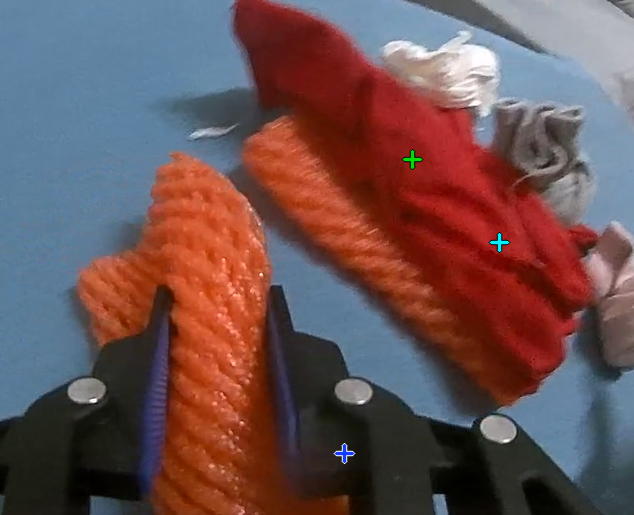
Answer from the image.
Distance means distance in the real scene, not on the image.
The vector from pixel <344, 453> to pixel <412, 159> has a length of 118 mm.
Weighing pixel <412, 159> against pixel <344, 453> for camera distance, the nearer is pixel <344, 453>.
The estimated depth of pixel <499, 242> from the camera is 161 mm.
